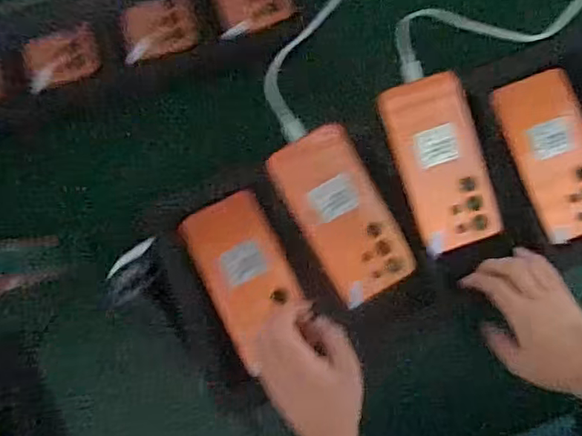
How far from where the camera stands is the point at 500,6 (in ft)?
1.61

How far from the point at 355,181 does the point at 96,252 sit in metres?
0.38

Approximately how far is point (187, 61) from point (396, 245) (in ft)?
1.16

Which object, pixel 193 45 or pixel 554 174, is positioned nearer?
pixel 554 174

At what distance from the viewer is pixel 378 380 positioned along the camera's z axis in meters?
0.67

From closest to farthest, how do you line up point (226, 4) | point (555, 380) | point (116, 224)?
point (555, 380) → point (226, 4) → point (116, 224)

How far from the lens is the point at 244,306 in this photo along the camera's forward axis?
559 mm

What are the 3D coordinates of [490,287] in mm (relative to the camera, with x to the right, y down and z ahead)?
(191, 66, 508)

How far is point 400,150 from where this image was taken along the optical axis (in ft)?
1.77

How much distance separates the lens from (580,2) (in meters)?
0.44

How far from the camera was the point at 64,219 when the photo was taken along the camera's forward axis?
28.69 inches

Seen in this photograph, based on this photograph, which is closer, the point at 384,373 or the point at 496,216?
the point at 496,216

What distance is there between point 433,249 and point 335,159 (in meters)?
0.13

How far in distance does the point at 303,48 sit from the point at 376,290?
0.791 feet

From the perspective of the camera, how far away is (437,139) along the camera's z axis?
1.750 ft

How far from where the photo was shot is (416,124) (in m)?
0.54

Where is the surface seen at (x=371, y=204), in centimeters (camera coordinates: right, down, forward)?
(8.1, -1.4, 54.3)

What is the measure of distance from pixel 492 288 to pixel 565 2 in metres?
0.27

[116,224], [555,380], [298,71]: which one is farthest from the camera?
[116,224]

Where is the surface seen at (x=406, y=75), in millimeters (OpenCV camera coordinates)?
(115, -141, 536)

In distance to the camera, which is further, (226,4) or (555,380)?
(226,4)

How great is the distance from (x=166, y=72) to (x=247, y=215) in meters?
0.25

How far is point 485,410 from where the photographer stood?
0.64 m
